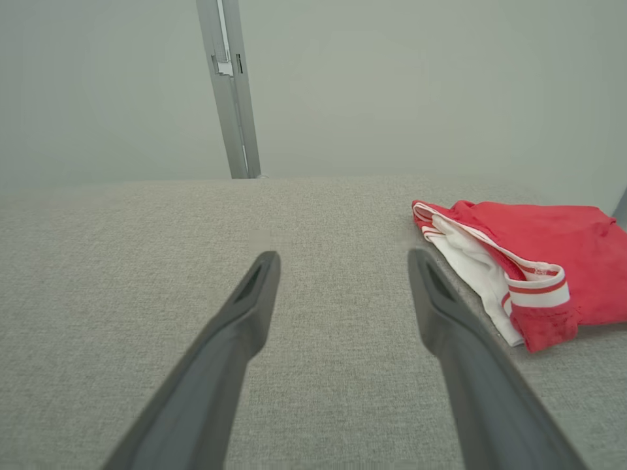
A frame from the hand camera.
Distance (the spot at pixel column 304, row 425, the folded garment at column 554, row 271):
177 millimetres.
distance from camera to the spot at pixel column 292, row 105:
696 millimetres.
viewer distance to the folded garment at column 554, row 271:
192 millimetres.
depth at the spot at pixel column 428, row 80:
647 millimetres.
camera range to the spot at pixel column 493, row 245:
232 millimetres.
